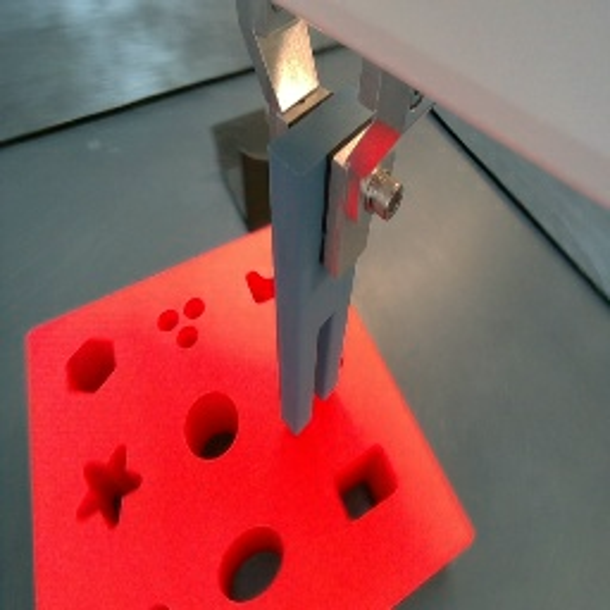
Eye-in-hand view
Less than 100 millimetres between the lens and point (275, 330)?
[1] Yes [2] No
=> [2] No
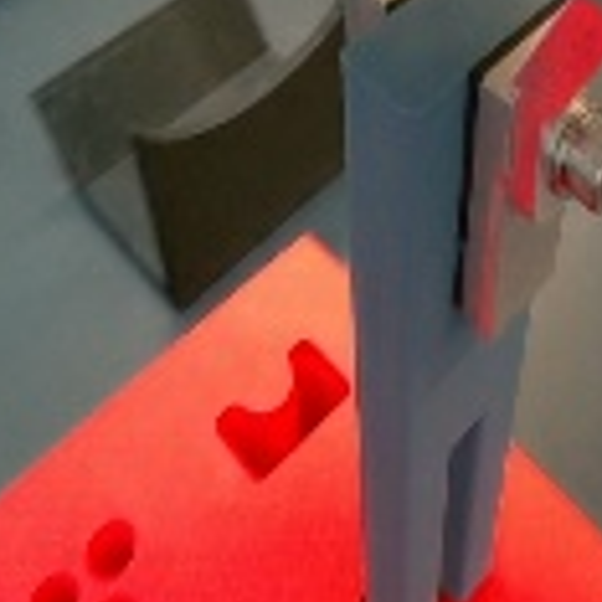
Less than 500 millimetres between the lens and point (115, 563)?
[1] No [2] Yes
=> [2] Yes
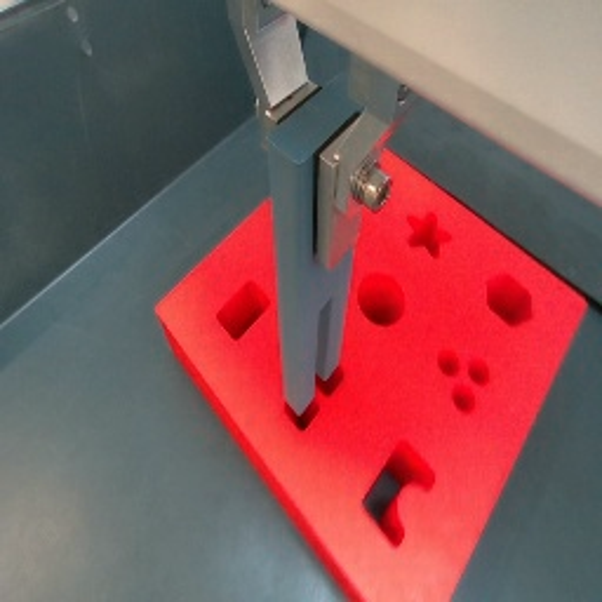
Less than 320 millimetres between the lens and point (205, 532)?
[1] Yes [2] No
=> [1] Yes
